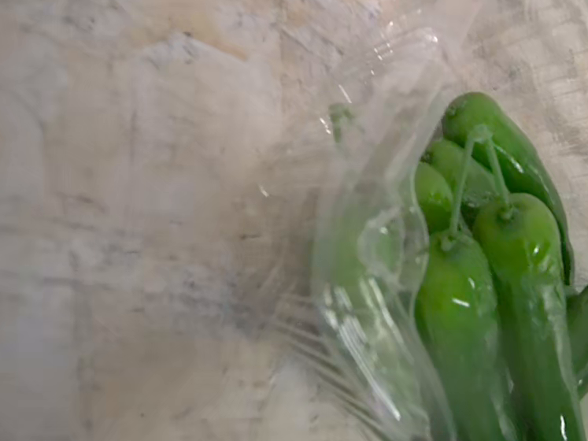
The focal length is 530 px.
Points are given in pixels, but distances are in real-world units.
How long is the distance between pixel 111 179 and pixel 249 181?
3.0cm

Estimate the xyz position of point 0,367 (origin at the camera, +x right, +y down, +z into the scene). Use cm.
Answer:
(-4.4, 2.1, 10.2)

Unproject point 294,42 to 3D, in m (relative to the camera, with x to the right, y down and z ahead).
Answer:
(0.001, -0.043, 0.140)

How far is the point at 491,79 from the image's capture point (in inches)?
7.97

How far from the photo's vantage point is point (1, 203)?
10.2 cm

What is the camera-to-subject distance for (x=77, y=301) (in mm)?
108

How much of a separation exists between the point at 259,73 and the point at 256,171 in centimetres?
2.2

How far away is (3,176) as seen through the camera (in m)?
0.102

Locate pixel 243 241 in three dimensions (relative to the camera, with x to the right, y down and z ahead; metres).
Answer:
(-0.010, 0.004, 0.129)

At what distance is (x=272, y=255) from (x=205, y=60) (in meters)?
0.045

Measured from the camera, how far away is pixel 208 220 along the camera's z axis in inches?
4.89

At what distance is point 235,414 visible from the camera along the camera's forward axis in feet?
0.415

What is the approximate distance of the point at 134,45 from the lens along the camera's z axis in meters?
0.115

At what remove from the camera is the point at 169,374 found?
4.65 inches

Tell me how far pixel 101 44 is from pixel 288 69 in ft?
0.144

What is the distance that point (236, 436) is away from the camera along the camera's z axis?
0.126m

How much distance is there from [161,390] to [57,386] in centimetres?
1.8
